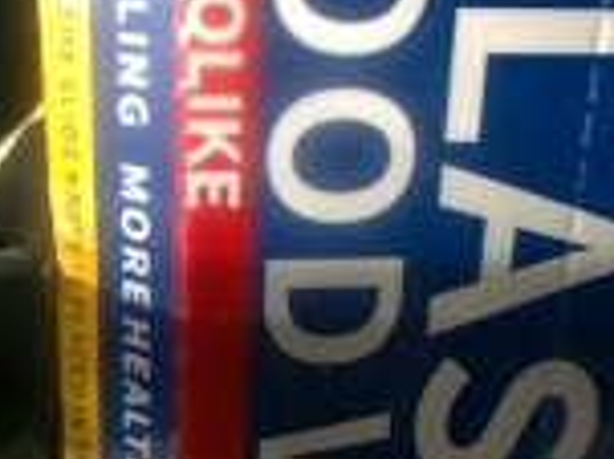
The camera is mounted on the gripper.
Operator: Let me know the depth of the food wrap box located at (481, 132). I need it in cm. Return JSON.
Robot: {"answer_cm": 6.4}
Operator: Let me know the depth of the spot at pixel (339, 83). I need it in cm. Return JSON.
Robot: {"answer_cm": 6.1}
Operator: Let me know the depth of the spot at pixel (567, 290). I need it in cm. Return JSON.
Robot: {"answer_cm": 7.1}
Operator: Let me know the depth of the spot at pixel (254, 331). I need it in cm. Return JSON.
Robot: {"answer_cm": 6.8}
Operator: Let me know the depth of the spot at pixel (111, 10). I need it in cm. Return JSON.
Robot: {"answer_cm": 5.8}
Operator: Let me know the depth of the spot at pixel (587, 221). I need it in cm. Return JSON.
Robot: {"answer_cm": 6.9}
